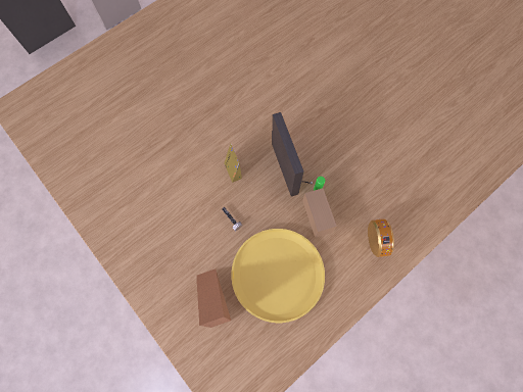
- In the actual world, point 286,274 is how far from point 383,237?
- 9.2 inches
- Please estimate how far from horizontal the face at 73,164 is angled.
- 0 deg
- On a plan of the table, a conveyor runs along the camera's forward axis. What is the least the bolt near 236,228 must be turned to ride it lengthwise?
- 37 deg
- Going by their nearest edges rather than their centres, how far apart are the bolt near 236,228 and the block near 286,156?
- 5.5 inches
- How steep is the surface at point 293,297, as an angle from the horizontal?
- 0 deg
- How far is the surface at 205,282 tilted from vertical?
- 36 deg
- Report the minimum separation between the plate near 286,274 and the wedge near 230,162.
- 5.9 inches
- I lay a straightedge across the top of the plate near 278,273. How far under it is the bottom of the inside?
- 0.6 inches
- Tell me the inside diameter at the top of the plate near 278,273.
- 8.1 inches
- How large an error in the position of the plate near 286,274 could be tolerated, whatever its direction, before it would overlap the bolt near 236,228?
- 1.5 inches
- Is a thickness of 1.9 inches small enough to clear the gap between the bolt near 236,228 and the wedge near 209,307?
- yep
